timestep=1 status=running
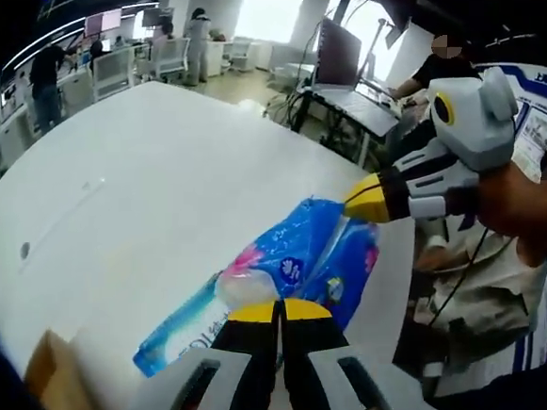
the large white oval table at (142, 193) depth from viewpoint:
0.285 metres
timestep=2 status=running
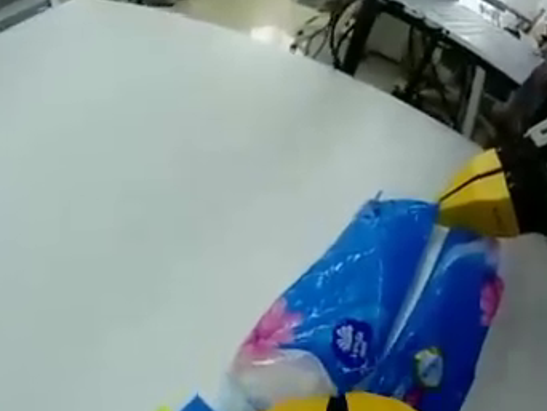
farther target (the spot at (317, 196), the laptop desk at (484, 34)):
the laptop desk at (484, 34)
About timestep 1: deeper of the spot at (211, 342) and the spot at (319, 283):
the spot at (211, 342)
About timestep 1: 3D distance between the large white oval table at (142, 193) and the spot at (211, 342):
0.258 metres
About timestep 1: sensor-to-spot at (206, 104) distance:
0.553 metres
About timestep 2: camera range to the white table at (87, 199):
0.242 metres
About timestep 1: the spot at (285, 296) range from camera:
0.111 metres
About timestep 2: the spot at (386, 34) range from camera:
2.178 metres
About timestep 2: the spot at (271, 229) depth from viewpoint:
0.240 metres
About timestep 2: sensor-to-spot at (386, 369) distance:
0.107 metres
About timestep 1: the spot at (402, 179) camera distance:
0.146 metres
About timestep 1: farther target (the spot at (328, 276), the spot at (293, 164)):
the spot at (293, 164)
